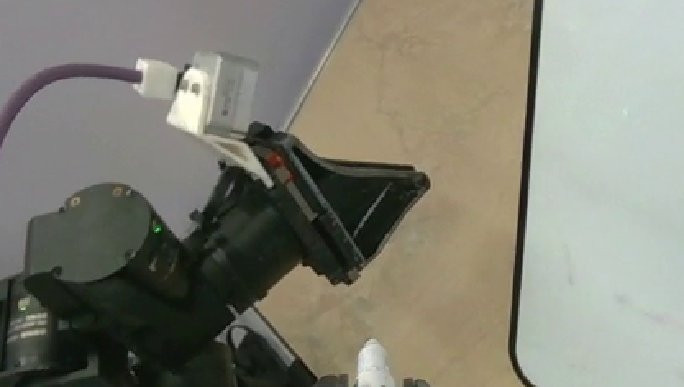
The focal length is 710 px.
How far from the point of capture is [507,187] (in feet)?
1.77

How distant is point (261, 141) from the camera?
16.21 inches

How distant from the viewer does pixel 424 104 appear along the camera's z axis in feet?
2.09

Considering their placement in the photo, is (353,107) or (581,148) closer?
(581,148)

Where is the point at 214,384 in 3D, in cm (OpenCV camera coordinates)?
(-9.2, 13.8, 50.7)

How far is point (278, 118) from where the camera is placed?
2.726ft

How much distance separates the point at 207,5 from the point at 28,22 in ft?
0.55

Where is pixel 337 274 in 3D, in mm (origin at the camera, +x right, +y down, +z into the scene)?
(-2, 50, 435)

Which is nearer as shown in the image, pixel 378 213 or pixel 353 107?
pixel 378 213

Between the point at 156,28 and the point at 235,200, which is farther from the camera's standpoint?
the point at 156,28

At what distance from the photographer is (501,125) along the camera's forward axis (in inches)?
22.32

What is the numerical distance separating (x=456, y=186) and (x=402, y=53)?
0.17 m

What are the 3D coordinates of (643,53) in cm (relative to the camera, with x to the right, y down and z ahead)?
(14.0, -6.5, 33.0)

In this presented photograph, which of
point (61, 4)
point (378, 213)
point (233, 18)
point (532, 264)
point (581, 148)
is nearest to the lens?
point (581, 148)

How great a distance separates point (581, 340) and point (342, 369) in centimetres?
25.2

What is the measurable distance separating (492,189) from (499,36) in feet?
0.45

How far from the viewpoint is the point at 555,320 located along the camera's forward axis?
0.41 meters

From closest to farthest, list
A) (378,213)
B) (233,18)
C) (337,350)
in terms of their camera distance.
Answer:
(378,213), (337,350), (233,18)

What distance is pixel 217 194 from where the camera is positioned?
0.43 m

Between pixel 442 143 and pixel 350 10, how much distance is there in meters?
0.24

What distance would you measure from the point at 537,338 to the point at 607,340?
5.4cm

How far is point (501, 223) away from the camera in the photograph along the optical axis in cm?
53.2

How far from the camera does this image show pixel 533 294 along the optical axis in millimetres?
420
